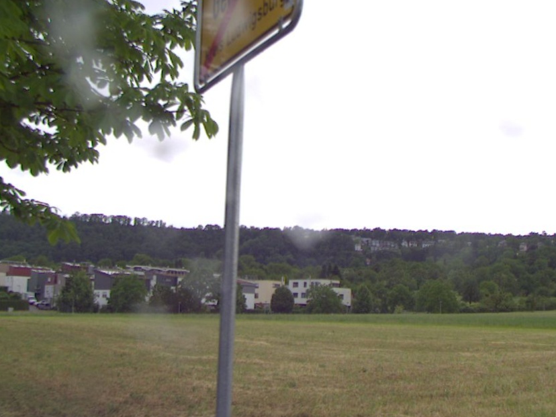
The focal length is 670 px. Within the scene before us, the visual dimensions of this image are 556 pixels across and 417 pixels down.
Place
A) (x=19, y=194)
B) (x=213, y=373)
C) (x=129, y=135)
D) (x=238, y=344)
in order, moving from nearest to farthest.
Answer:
(x=129, y=135) → (x=19, y=194) → (x=213, y=373) → (x=238, y=344)

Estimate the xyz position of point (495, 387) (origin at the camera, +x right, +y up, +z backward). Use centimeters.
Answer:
(307, -244, -949)

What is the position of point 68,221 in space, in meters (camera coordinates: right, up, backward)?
(-1.75, -0.10, -5.44)

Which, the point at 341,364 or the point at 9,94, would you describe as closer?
the point at 9,94

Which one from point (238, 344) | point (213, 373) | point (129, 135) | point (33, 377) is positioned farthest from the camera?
point (238, 344)

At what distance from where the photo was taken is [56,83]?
377 centimetres

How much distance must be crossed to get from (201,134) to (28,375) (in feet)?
23.3

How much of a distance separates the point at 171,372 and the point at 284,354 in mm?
5438

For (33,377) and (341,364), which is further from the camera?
(341,364)

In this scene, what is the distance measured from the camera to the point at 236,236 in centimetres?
258

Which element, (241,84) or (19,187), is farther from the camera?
(19,187)

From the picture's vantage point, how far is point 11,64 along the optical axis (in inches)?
113

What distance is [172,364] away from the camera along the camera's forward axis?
11570 mm

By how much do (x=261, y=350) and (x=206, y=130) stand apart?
13.2 m

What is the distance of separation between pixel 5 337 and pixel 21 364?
8.32 m

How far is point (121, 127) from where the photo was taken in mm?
3875

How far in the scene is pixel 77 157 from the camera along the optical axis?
6661 millimetres

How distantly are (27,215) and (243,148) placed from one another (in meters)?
3.43

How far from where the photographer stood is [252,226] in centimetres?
257

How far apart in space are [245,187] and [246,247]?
232 mm

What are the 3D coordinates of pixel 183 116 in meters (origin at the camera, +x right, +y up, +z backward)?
(-0.57, 0.52, -4.00)

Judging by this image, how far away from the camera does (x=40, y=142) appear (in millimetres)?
5513

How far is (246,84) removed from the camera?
2.66m
